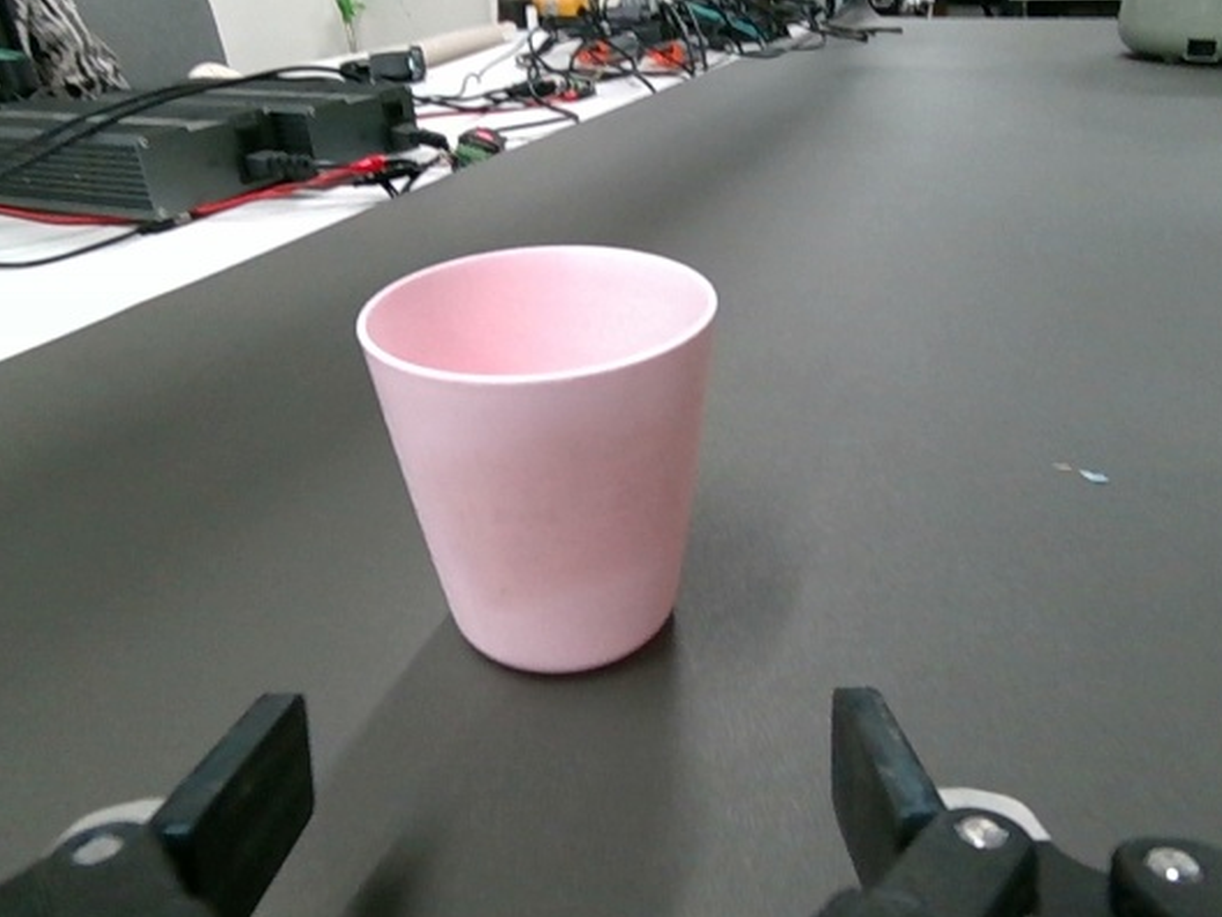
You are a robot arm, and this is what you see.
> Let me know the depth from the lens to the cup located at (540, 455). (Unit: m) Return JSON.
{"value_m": 0.168}
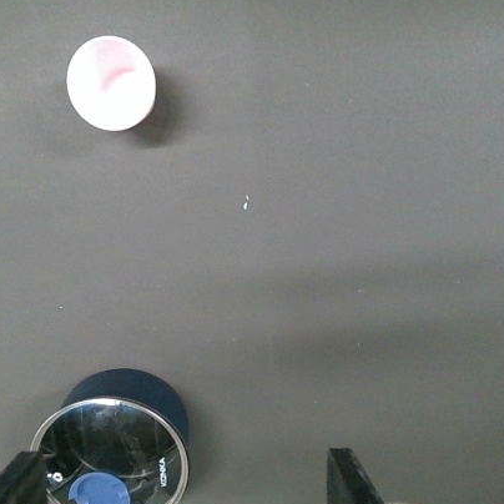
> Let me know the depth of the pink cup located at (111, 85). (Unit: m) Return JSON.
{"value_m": 0.468}
